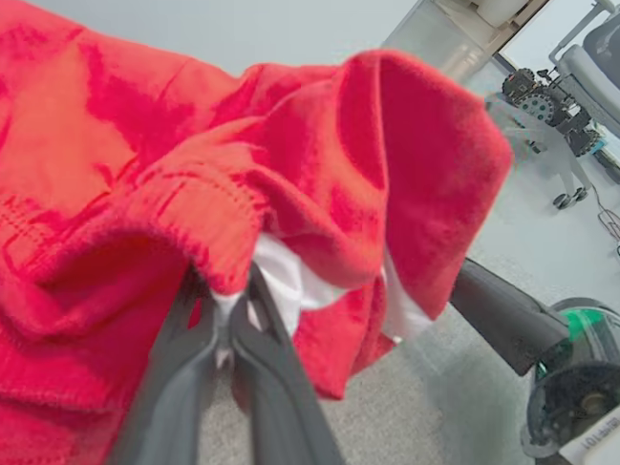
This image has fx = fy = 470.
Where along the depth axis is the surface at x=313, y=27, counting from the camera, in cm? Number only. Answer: 91.8
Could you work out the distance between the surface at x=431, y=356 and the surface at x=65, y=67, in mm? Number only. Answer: 218
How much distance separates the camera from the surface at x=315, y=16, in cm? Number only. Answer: 89.3
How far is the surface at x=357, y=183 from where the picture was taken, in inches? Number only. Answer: 4.7
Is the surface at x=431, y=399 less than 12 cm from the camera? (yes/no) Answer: No
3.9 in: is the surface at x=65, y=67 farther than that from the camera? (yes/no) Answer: Yes
